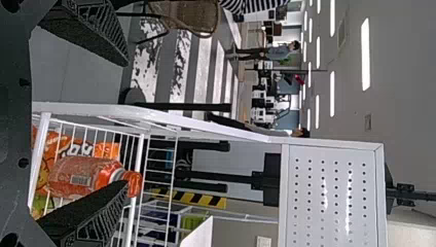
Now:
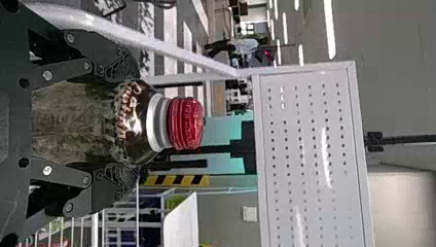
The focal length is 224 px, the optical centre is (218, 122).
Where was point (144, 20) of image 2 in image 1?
[182, 40]
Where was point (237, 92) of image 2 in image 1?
[262, 111]
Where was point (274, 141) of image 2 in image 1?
[297, 209]
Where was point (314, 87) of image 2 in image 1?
[340, 164]
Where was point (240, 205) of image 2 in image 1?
[254, 234]
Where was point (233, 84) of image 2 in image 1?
[260, 103]
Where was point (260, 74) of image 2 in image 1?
[290, 144]
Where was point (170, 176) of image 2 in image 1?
[188, 194]
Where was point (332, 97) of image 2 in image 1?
[358, 176]
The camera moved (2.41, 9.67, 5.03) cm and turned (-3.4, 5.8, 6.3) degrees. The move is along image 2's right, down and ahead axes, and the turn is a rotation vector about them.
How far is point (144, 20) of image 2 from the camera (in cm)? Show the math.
In image 1: (182, 40)
Lens distortion: small
With the camera's turn undone = (182, 40) rotated by (3.4, -5.8, -6.3) degrees = (147, 28)
Disparity in y = 28 - 20 = 8 px, too small to triangulate
Estimated depth ~ 275.5 cm
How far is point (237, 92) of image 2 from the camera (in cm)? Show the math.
In image 1: (262, 111)
Lens distortion: small
With the camera's turn undone = (262, 111) rotated by (3.4, -5.8, -6.3) degrees = (237, 94)
Disparity in y = 94 - 92 = 2 px, too small to triangulate
Estimated depth ~ 900.5 cm
